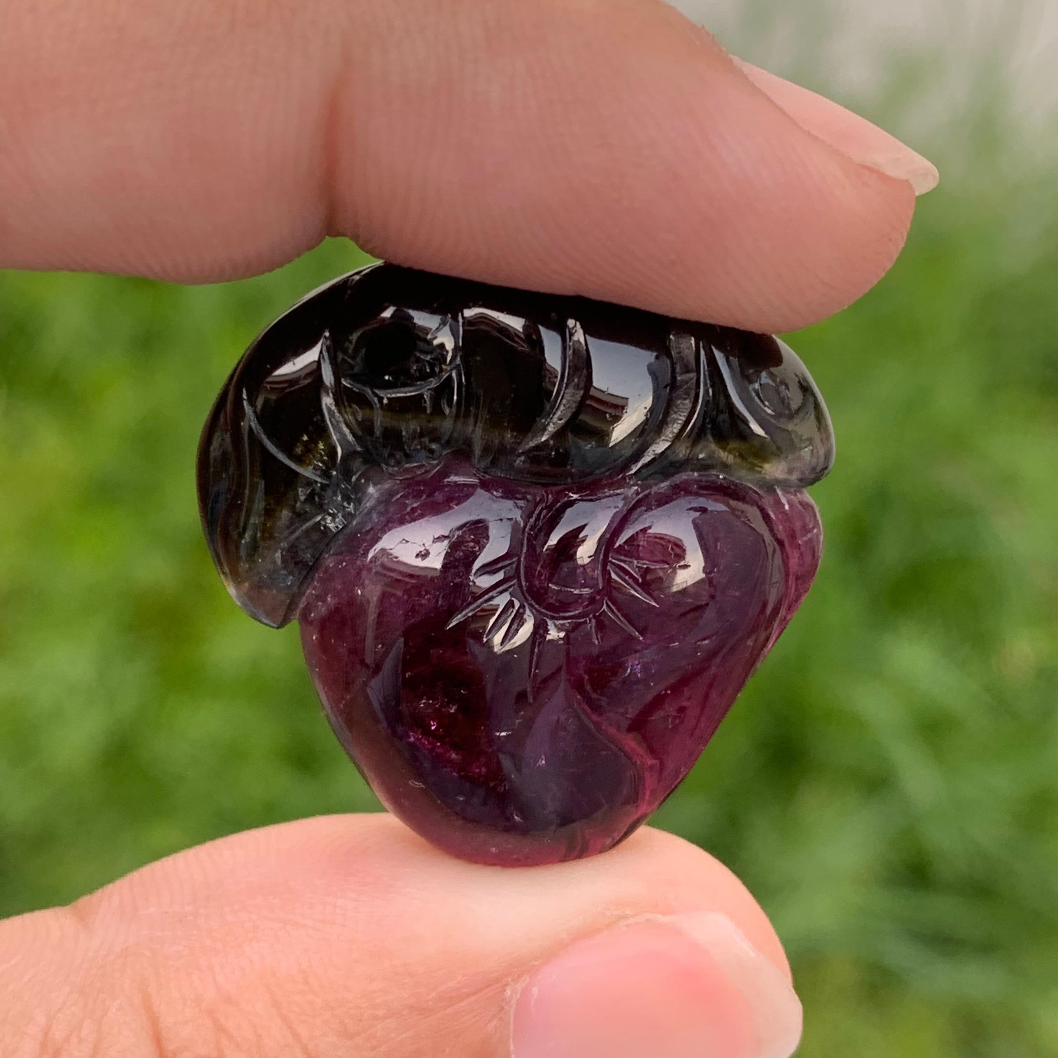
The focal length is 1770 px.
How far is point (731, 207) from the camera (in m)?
0.084
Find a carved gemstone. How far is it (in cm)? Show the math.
Position in the image: (516, 540)
Endpoints: (225, 392), (754, 667)
Span in pixels = √((754 − 225)² + (667 − 392)²) = 596 px
True span ≈ 2.8 cm
Distance = focal length × true span ÷ span in pixels = 1770 × 2.8 ÷ 596 = 8.3 cm
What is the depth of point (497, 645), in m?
0.082
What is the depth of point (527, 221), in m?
0.084
